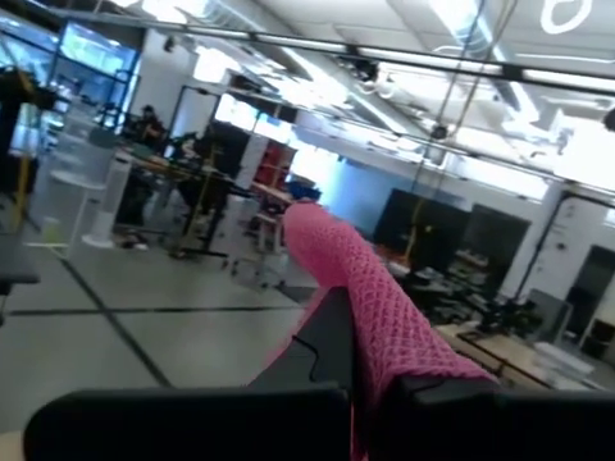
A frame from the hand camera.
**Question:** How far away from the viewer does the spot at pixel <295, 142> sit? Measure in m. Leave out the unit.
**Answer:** 5.2

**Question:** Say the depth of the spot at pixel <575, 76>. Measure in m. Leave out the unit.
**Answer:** 2.3

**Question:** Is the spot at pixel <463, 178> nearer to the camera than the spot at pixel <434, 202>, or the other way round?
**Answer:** spot at pixel <434, 202>

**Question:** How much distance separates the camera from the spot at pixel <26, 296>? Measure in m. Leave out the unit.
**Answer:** 2.9

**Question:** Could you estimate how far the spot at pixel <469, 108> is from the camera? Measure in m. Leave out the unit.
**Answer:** 4.6

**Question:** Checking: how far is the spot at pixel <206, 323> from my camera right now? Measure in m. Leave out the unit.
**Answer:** 3.5

